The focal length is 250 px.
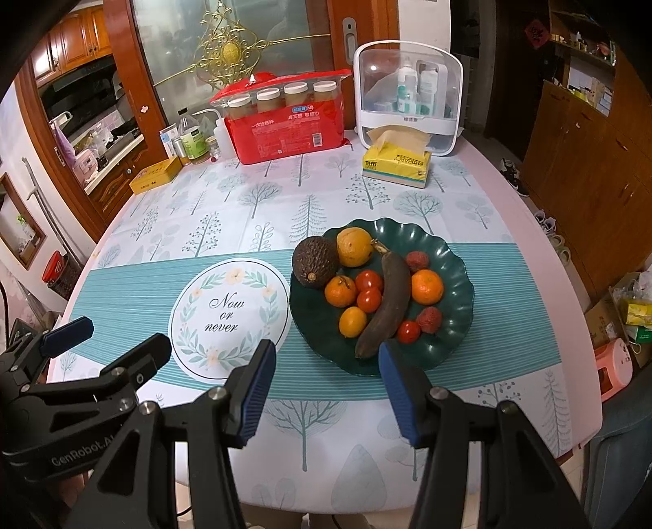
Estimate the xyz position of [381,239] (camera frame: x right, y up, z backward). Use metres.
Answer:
(0.082, 0.060, -0.367)

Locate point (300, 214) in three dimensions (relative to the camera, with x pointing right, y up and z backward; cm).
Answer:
(-4.8, 11.9, -44.0)

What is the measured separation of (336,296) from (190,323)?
0.223 meters

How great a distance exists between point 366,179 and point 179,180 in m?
0.545

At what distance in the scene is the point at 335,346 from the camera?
10.89 inches

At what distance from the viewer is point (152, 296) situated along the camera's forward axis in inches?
14.35

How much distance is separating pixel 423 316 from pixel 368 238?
4.90 inches

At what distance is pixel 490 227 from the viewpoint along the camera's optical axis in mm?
382

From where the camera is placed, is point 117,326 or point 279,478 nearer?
point 279,478

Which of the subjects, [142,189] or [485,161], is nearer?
[485,161]

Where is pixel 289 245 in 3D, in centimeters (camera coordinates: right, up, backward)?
(-6.1, 5.6, -39.7)

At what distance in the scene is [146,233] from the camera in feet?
1.572

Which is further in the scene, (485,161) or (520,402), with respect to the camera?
(485,161)

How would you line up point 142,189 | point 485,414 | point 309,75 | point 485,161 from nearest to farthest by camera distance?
point 485,414 → point 309,75 → point 485,161 → point 142,189

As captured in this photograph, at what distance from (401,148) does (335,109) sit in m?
0.201

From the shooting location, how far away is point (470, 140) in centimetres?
212.8

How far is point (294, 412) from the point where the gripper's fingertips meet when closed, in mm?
168

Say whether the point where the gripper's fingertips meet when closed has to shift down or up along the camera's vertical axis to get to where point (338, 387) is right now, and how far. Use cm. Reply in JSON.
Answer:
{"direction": "down", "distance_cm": 8.5}

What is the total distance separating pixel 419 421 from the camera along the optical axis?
2.71 inches

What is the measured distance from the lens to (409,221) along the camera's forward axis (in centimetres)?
40.4

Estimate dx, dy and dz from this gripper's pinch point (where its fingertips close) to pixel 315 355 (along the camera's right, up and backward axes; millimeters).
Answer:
(-15, -54, -160)

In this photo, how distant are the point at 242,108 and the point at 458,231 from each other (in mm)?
523

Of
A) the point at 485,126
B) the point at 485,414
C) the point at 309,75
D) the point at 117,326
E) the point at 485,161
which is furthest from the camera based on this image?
the point at 485,126

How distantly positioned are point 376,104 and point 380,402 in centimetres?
58.6

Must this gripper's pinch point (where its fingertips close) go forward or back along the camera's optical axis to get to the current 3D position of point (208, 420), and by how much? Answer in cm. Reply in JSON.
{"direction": "back", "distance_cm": 6.5}

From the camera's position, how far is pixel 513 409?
61mm

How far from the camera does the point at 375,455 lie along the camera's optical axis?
213 mm
